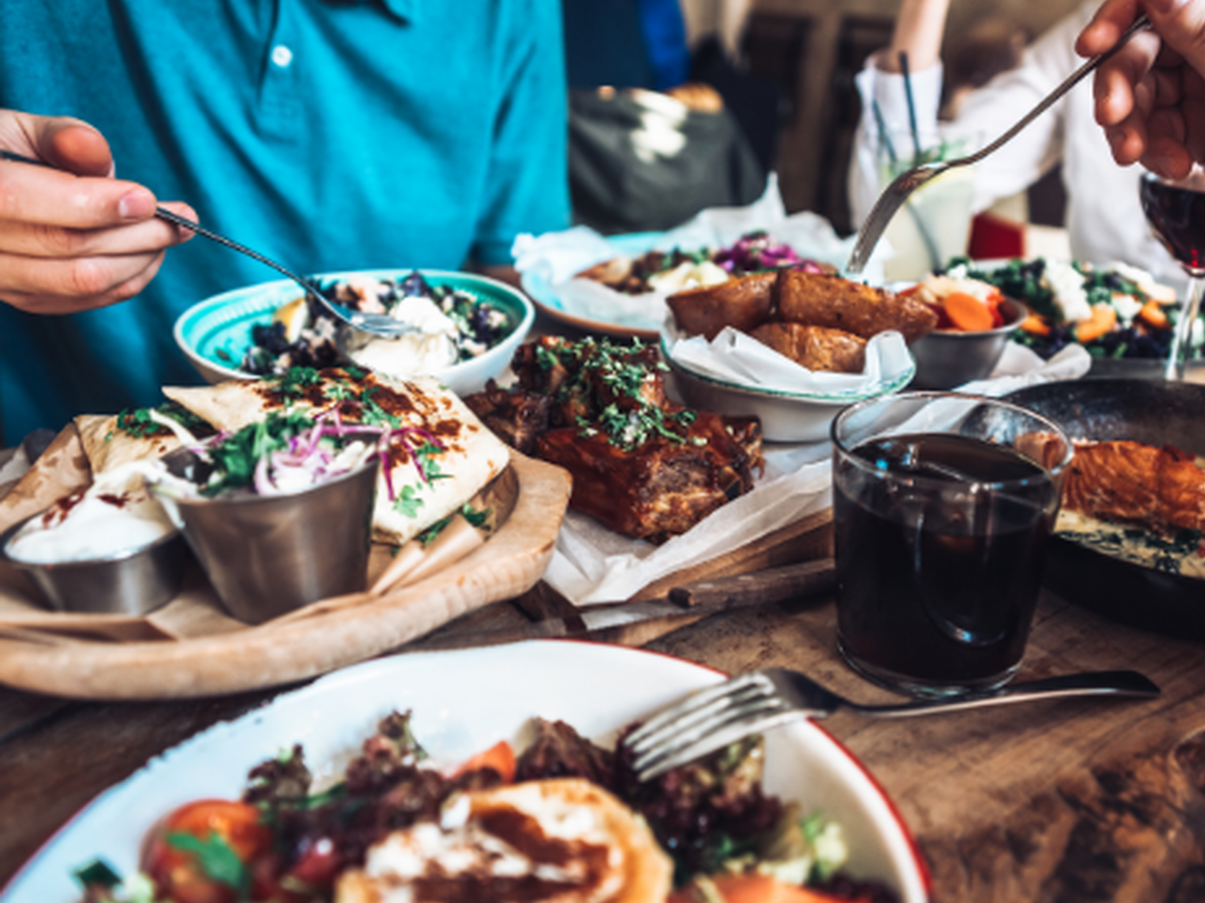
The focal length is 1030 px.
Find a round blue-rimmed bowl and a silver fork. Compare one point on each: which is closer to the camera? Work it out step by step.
Round blue-rimmed bowl: pixel (259, 304), depth ≈ 60.8 cm
Silver fork: pixel (815, 700), depth ≈ 32.2 cm
Comparison: 32.2 < 60.8
Closer: silver fork
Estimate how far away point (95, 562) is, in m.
0.334
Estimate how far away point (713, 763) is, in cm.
31.6
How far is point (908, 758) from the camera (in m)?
0.344
